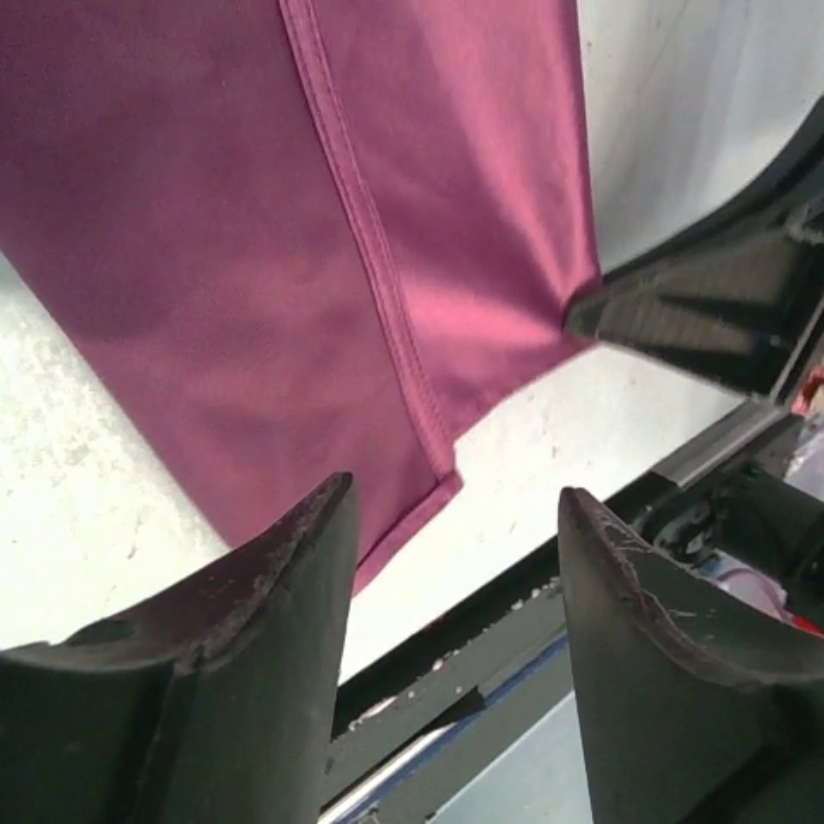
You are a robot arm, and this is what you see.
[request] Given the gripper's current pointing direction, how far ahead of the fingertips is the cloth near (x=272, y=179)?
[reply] around 0.078 metres
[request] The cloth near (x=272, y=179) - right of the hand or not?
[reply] no
